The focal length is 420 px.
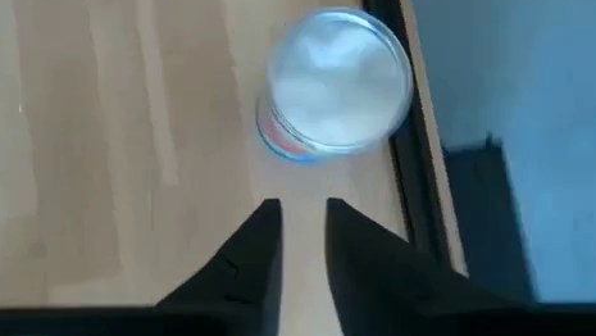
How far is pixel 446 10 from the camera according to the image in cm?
119.9

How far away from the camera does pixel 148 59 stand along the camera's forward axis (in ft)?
0.93

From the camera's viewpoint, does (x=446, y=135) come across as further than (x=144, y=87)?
Yes

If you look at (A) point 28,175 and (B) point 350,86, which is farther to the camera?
(A) point 28,175

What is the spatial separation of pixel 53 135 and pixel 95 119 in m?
0.03

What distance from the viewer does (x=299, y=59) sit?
20.2 centimetres

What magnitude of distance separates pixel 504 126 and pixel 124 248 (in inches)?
45.94

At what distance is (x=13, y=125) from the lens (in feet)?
0.88

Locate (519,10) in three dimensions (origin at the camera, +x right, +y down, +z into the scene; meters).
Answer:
(0.639, -0.456, 1.234)

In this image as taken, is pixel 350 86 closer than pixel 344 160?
Yes

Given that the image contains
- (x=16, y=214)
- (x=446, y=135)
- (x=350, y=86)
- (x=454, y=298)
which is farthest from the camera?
(x=446, y=135)

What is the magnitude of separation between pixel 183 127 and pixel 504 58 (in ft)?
3.87

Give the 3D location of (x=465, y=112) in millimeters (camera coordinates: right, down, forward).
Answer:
(463, -156, 1187)

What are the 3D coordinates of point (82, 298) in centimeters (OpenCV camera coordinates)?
(-14.4, 8.7, 26.8)

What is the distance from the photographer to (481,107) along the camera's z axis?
3.918 ft

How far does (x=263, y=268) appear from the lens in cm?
6.9

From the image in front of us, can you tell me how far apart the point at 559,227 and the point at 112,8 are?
1282 millimetres

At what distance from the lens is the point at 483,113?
1.19 m

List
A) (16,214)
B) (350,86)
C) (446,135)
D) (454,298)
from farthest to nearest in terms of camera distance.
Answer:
(446,135) > (16,214) > (350,86) > (454,298)

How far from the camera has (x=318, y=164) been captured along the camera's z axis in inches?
11.61

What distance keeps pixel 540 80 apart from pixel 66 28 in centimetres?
128.4

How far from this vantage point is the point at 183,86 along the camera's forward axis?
28.7cm

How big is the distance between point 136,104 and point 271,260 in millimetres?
242
